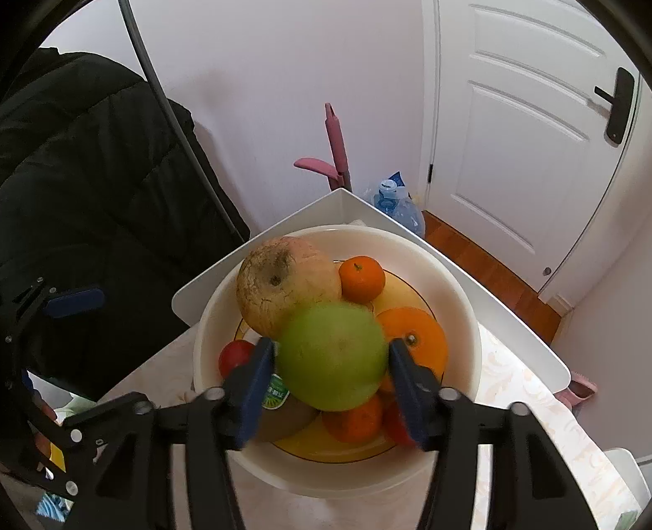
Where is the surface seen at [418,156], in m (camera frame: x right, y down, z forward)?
(0.430, -0.516, 1.072)

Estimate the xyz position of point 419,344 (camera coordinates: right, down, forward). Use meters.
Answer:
(0.050, 0.042, 0.126)

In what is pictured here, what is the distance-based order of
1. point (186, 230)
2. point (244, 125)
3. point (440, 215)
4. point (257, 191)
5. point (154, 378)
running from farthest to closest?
point (440, 215)
point (257, 191)
point (244, 125)
point (186, 230)
point (154, 378)

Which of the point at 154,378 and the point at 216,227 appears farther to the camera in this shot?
the point at 216,227

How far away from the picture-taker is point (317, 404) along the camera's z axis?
0.098 metres

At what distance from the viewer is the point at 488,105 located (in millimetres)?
653

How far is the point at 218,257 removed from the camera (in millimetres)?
525

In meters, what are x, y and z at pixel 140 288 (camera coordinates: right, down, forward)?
(-0.277, 0.031, 0.308)

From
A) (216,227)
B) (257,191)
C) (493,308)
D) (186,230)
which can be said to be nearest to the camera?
(493,308)

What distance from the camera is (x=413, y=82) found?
762 mm

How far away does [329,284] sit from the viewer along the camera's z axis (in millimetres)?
147

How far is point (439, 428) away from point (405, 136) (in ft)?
3.586

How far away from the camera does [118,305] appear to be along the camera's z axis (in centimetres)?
25.4

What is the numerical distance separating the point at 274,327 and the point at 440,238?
122.0 cm

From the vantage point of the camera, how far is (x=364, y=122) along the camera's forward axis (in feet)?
2.529

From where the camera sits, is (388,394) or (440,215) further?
(440,215)

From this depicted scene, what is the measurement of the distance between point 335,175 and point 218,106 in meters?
0.354

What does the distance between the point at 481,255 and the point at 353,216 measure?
112.7 cm

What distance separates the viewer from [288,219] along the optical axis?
0.222 meters

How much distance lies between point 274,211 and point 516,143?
2.952 ft

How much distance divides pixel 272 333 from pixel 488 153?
3.442 ft

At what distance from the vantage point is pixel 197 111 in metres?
0.446

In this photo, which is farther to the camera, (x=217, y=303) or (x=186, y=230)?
(x=186, y=230)
